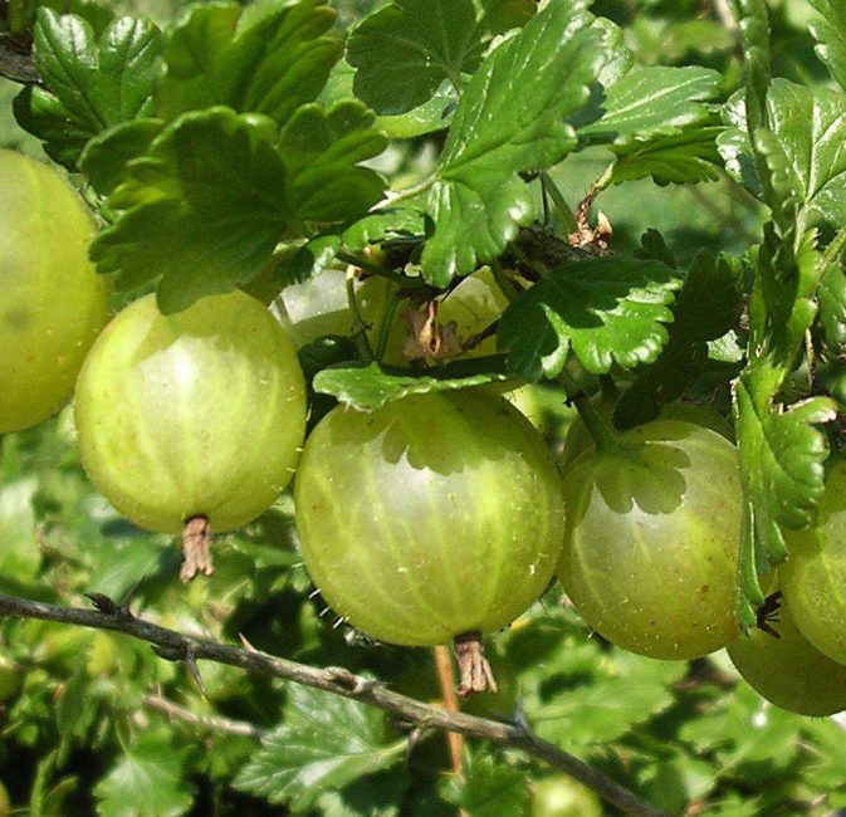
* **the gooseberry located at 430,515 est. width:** 1.9 cm
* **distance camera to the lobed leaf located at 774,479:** 12.4 cm
